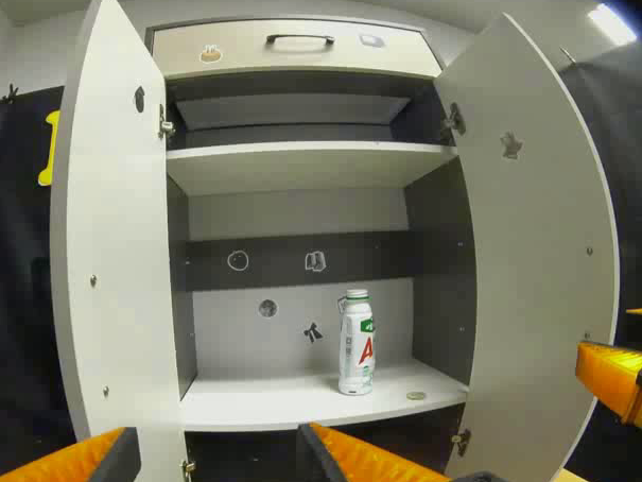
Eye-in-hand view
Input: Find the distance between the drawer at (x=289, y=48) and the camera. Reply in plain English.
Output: Relative to the camera, the drawer at (x=289, y=48) sits at a depth of 51.1 centimetres.
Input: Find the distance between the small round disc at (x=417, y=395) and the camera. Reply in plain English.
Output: Relative to the camera, the small round disc at (x=417, y=395) sits at a depth of 52.1 centimetres.
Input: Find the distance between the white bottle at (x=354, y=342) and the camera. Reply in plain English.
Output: Relative to the camera, the white bottle at (x=354, y=342) sits at a depth of 55.6 centimetres.
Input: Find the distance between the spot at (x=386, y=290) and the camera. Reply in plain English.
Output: Relative to the camera, the spot at (x=386, y=290) sits at a depth of 78.1 centimetres.
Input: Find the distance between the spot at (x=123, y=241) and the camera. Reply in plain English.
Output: Relative to the camera, the spot at (x=123, y=241) sits at a depth of 29.0 centimetres.
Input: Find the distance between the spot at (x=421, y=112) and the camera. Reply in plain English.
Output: Relative to the camera, the spot at (x=421, y=112) sits at a depth of 64.5 centimetres.
